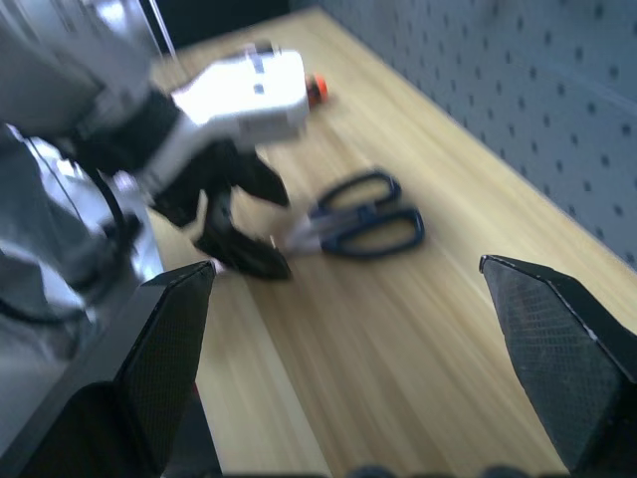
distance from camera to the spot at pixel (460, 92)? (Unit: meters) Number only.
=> 0.351
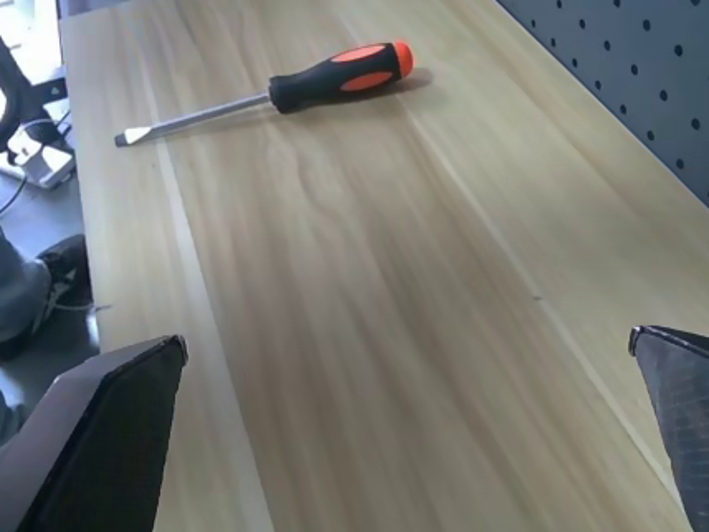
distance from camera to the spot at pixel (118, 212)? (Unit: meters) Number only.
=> 0.357
